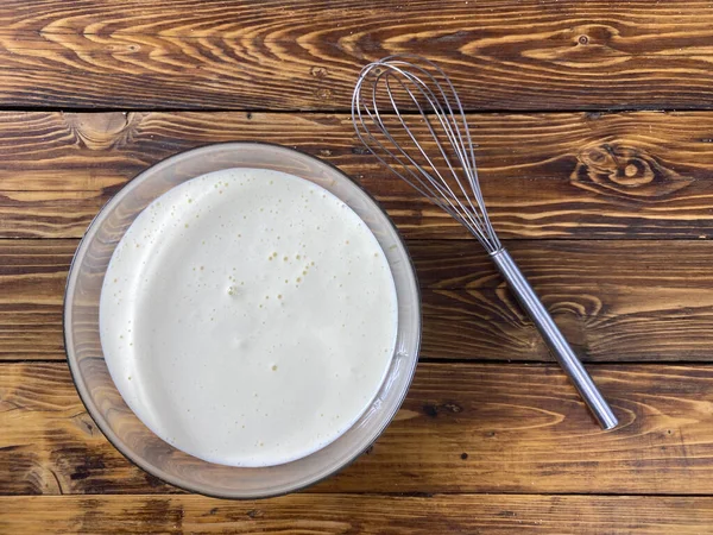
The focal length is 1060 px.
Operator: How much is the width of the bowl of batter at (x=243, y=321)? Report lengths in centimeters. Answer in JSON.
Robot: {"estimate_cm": 20.8}
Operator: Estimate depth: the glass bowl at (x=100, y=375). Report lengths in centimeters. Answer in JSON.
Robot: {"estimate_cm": 63.4}
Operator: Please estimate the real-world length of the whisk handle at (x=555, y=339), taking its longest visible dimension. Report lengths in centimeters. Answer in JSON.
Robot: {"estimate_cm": 12.7}
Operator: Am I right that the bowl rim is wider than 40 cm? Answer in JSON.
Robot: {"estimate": false}
